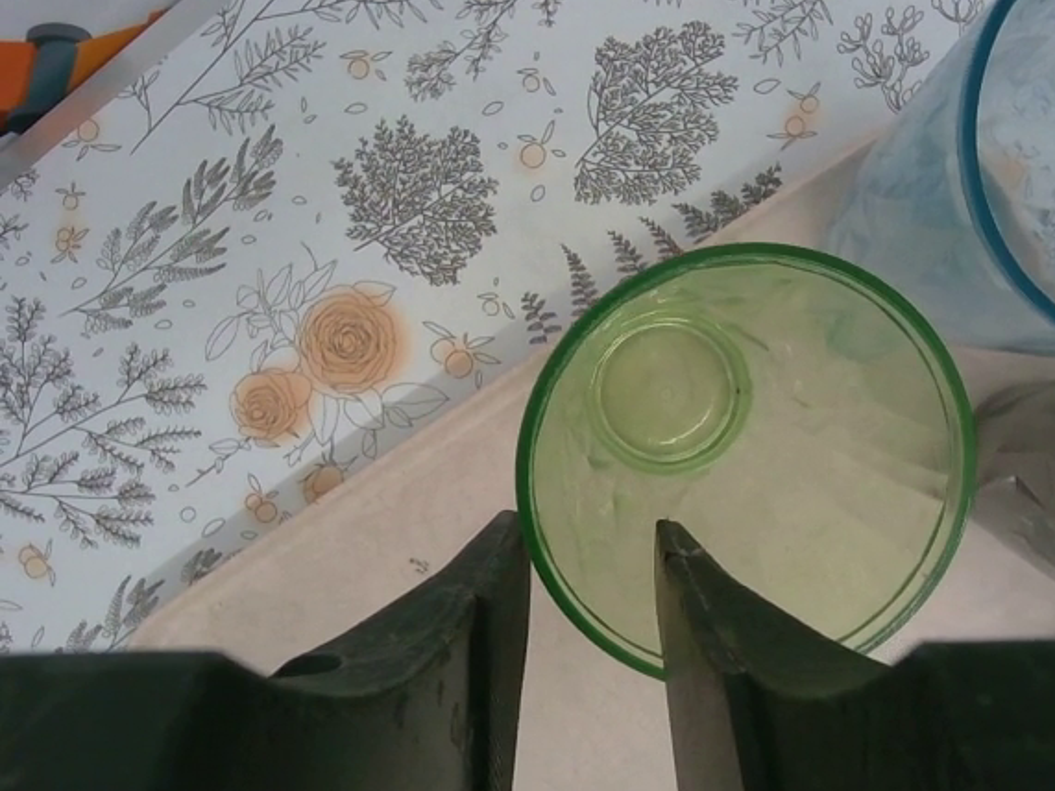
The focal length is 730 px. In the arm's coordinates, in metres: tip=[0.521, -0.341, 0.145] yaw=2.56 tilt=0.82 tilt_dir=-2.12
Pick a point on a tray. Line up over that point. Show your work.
Tray: at (594, 790)
Where the gripper would land: (590, 528)
Gap right in the picture ≈ -0.006 m
Gap up in the picture ≈ -0.128 m
Picture right, in the arm's axes = (cos(yaw), sin(yaw)) = (cos(2.56), sin(2.56)) = (-0.836, 0.549)
Picture up, in the arm's axes = (-sin(yaw), cos(yaw)) = (-0.549, -0.836)
Move = gap right × picture right + gap up × picture up = -0.006 × (-0.836, 0.549) + (-0.128) × (-0.549, -0.836) = (0.075, 0.104) m
New position = tip + move = (0.521, -0.341) + (0.075, 0.104) = (0.596, -0.237) m
Distance to move = √(0.075² + 0.104²) = 0.128 m
Lined up already (within 0.02 m)? 0.128 ≥ 0.02, so no
